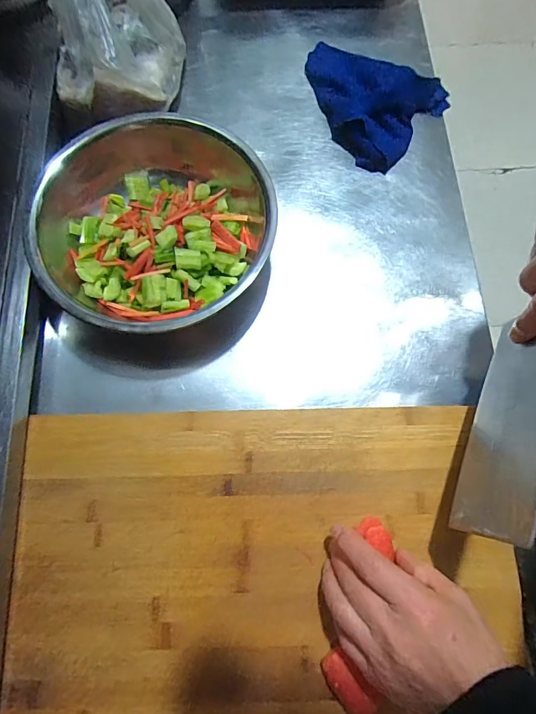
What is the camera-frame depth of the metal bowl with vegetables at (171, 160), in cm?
45.2
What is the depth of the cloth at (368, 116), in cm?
53.7
